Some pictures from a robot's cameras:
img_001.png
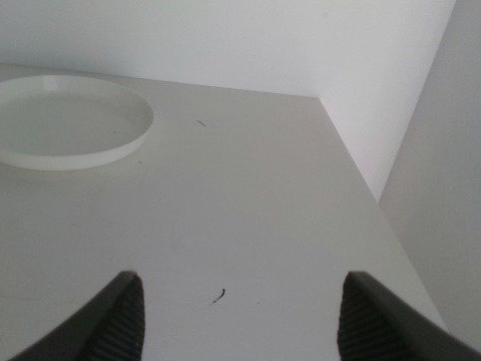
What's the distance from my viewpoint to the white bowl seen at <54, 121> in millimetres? roughly 477 millimetres
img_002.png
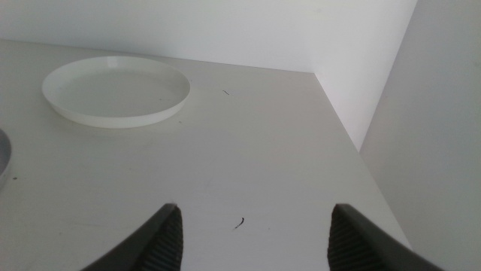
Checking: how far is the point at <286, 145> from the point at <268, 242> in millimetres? roughly 158 millimetres
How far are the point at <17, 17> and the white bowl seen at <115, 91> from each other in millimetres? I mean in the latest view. roughly 262 millimetres
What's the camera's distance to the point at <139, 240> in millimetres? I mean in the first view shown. roughly 343 millimetres
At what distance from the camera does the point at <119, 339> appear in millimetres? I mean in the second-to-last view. roughly 93 millimetres
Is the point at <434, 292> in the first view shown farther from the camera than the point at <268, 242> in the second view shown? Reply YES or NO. YES
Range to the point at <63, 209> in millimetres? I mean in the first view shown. roughly 362 millimetres
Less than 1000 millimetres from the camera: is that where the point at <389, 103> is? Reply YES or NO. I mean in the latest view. YES
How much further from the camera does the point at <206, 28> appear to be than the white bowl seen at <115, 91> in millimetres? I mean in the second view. roughly 110 millimetres
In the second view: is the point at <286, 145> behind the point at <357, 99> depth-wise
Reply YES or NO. NO
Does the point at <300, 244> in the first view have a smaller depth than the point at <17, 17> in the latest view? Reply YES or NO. YES
